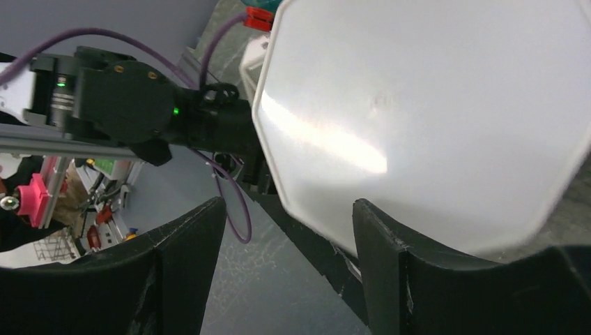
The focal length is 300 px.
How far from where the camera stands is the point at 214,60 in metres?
0.68

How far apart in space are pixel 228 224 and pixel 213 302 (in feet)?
0.56

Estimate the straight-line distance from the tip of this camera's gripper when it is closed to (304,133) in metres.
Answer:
0.05

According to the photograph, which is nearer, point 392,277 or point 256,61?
point 392,277

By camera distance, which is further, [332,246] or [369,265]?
[332,246]

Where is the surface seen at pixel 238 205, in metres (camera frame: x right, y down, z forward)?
(-0.125, 0.078, 0.602)

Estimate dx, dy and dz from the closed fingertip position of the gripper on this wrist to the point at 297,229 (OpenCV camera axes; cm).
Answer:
(-0.1, 9.0, 36.7)

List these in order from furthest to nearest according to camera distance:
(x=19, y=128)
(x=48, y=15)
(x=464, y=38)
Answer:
(x=19, y=128) → (x=48, y=15) → (x=464, y=38)

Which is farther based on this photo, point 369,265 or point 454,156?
point 454,156

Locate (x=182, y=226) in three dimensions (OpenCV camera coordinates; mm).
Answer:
(-40, 20, 102)

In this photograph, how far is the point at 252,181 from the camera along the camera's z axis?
0.991 ft

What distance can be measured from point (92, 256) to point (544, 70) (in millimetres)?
176

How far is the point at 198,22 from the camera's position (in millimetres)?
706

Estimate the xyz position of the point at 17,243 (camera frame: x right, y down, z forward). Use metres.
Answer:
(-1.106, 0.302, 1.165)

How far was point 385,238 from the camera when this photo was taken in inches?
3.66

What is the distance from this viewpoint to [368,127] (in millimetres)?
162

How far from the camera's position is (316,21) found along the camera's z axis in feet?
0.59

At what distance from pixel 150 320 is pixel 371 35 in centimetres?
16.0

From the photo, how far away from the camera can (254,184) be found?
0.30 meters

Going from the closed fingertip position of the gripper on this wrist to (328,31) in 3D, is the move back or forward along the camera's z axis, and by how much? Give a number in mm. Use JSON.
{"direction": "forward", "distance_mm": 27}

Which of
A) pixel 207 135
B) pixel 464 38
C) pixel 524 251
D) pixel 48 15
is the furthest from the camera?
pixel 48 15

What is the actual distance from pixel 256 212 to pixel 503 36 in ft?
1.63

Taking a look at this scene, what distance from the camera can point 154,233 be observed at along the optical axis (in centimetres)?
9.7

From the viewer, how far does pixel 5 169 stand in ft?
4.45

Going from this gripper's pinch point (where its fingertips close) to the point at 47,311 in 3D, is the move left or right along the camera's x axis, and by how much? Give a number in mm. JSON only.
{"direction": "left", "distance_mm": 37}

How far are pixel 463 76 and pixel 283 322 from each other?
1.663 feet

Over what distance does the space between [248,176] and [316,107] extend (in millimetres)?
144
